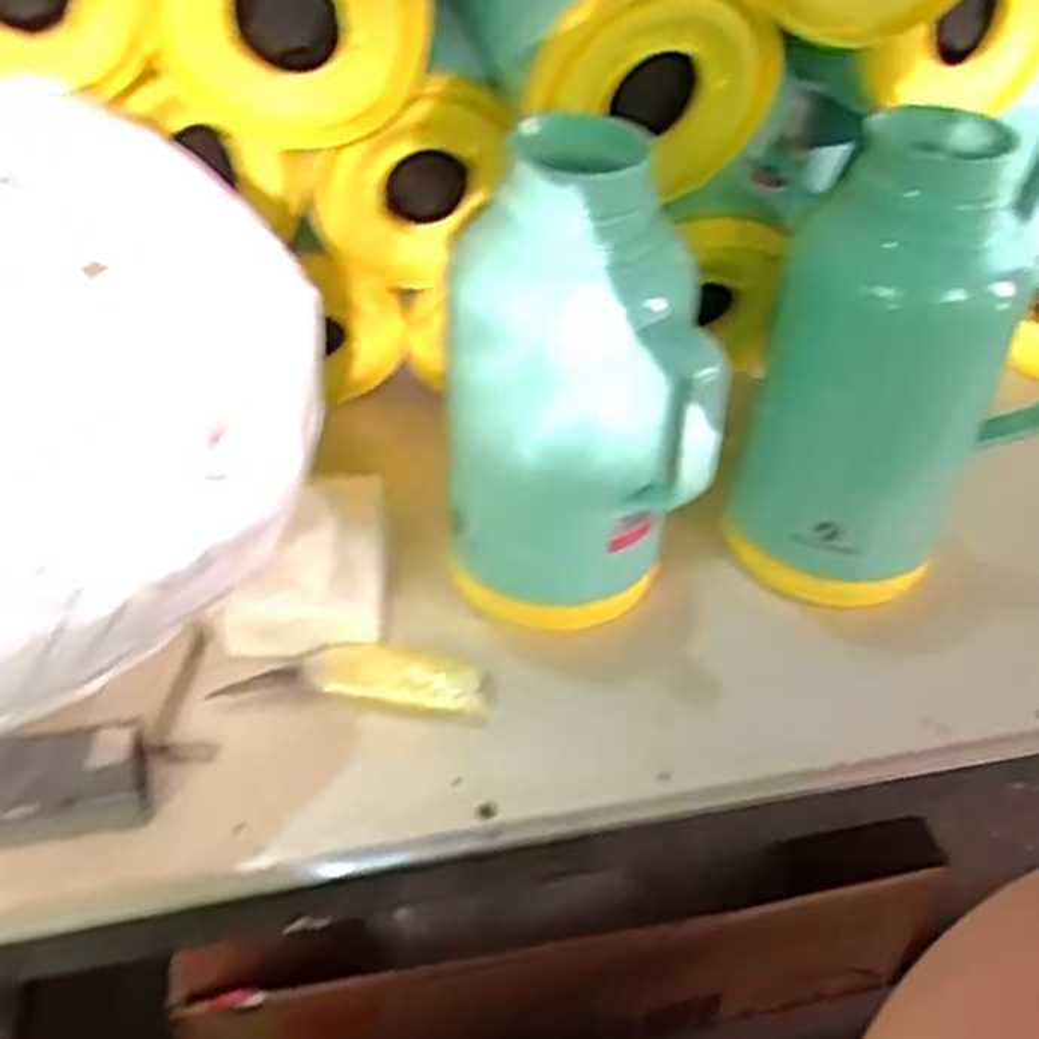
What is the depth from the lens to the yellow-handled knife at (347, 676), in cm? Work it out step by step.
Opposite edges: (209, 692), (486, 712)
Physical span across the view ≈ 15.4 cm
Span in the image = √((486 - 209)² + (712 - 692)²) = 278 px
Focal length ≈ 1090 px
Depth = focal length · physical span / span in the image = 1090 · 15.4 / 278 = 60.4 cm
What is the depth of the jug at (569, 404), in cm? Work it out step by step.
Opposite edges: (585, 113), (585, 627)
Physical span across the view ≈ 27.8 cm
Span in the image = 627 - 113 = 514 px
Depth = focal length · physical span / span in the image = 1090 · 27.8 / 514 = 59.0 cm
